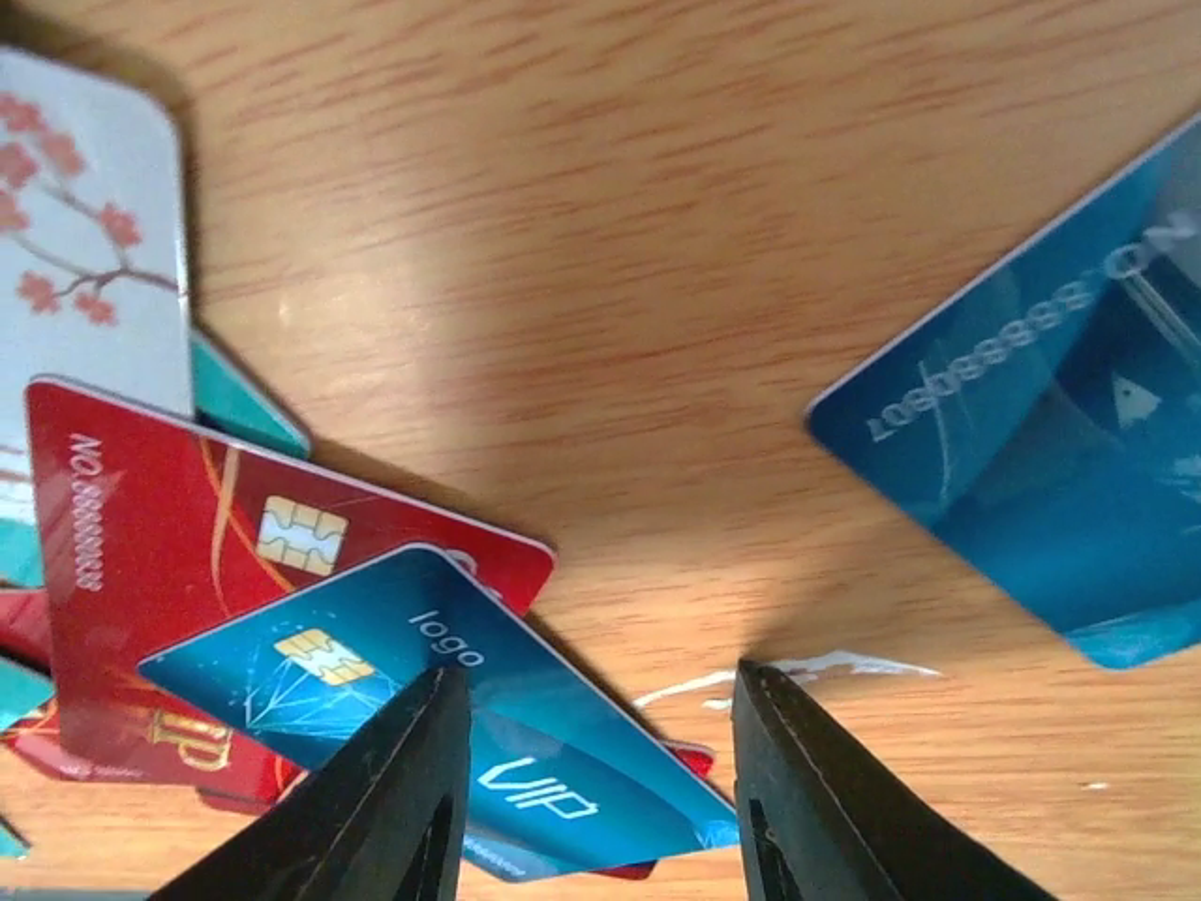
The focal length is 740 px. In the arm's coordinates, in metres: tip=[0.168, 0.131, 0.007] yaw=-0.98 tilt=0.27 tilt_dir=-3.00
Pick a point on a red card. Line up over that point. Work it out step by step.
Red card: at (177, 526)
Spot straight below the gripper: (601, 694)
Error right in the picture ~ -0.047 m
Error up in the picture ~ 0.029 m
Picture right, in the arm's axes = (cos(yaw), sin(yaw)) = (cos(-0.98), sin(-0.98)) = (0.557, -0.830)
Picture up, in the arm's axes = (-sin(yaw), cos(yaw)) = (0.830, 0.557)
Move = error right * picture right + error up * picture up = -0.047 * (0.557, -0.830) + 0.029 * (0.830, 0.557) = (-0.002, 0.055) m
Target = tip + move = (0.168, 0.131) + (-0.002, 0.055) = (0.166, 0.186) m
Length of the move = sqrt((-0.002)**2 + 0.055**2) = 0.055 m
Already lined up (within 0.02 m)? 0.055 >= 0.02, so no
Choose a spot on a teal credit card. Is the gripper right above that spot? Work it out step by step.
Teal credit card: at (231, 404)
Spot straight below the gripper: (601, 694)
Error right in the picture ~ -0.034 m
Error up in the picture ~ 0.046 m
Picture right, in the arm's axes = (cos(yaw), sin(yaw)) = (cos(-0.98), sin(-0.98)) = (0.557, -0.830)
Picture up, in the arm's axes = (-sin(yaw), cos(yaw)) = (0.830, 0.557)
Move = error right * picture right + error up * picture up = -0.034 * (0.557, -0.830) + 0.046 * (0.830, 0.557) = (0.019, 0.054) m
Target = tip + move = (0.168, 0.131) + (0.019, 0.054) = (0.187, 0.185) m
Length of the move = sqrt(0.019**2 + 0.054**2) = 0.057 m
Lined up (within 0.02 m)? 0.057 >= 0.02, so no
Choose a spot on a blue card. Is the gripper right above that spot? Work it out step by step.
Blue card: at (577, 793)
Spot straight below the gripper: (601, 694)
Error right in the picture ~ -0.003 m
Error up in the picture ~ -0.028 m
Picture right, in the arm's axes = (cos(yaw), sin(yaw)) = (cos(-0.98), sin(-0.98)) = (0.557, -0.830)
Picture up, in the arm's axes = (-sin(yaw), cos(yaw)) = (0.830, 0.557)
Move = error right * picture right + error up * picture up = -0.003 * (0.557, -0.830) + (-0.028) * (0.830, 0.557) = (-0.025, -0.013) m
Target = tip + move = (0.168, 0.131) + (-0.025, -0.013) = (0.143, 0.118) m
Length of the move = sqrt((-0.025)**2 + (-0.013)**2) = 0.028 m
Lined up (within 0.02 m)? 0.028 >= 0.02, so no
